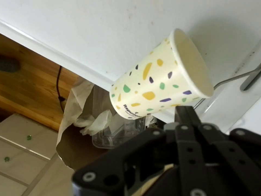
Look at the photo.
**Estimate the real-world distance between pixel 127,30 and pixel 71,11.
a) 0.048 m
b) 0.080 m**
b) 0.080 m

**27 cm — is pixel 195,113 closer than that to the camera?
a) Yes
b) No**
a) Yes

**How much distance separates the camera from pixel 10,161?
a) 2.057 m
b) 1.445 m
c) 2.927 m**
b) 1.445 m

